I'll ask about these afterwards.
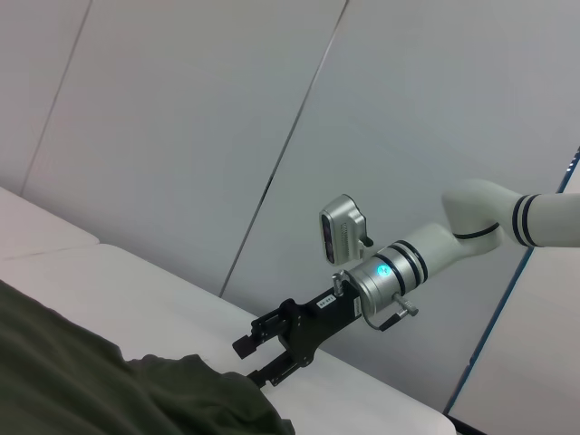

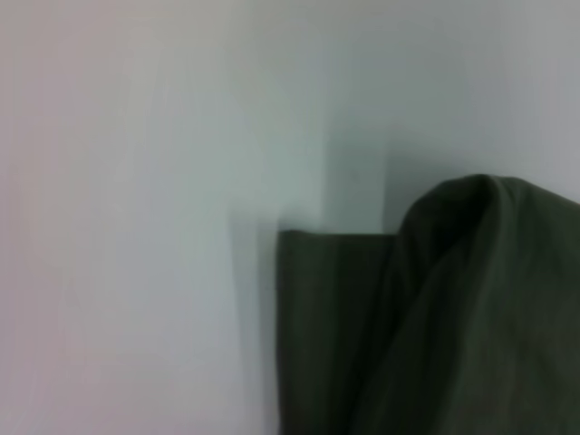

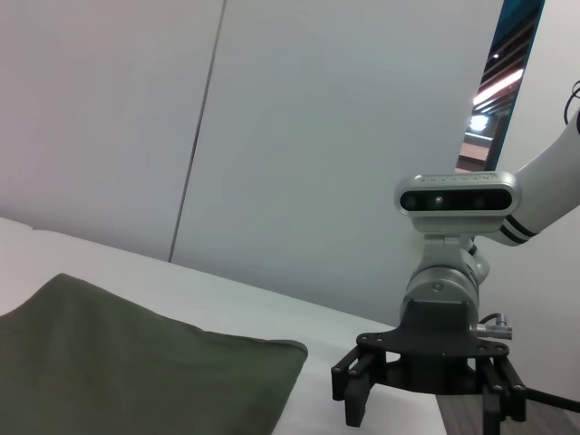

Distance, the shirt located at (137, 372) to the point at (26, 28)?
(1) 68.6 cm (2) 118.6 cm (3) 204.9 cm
(1) 68.6 cm
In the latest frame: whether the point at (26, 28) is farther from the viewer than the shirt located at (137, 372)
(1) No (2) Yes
(2) Yes
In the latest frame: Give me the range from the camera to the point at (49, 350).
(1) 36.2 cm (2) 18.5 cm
(1) 36.2 cm
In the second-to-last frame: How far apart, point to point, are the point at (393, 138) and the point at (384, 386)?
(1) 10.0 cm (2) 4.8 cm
(1) 10.0 cm
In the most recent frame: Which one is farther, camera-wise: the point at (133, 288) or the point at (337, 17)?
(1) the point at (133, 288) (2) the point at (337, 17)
(2) the point at (337, 17)
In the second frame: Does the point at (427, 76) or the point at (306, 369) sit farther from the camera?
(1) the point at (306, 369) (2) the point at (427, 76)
(2) the point at (427, 76)
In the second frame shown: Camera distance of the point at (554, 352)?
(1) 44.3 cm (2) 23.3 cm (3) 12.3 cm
(2) 23.3 cm
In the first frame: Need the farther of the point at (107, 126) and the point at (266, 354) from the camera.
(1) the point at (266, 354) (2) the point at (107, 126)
(2) the point at (107, 126)
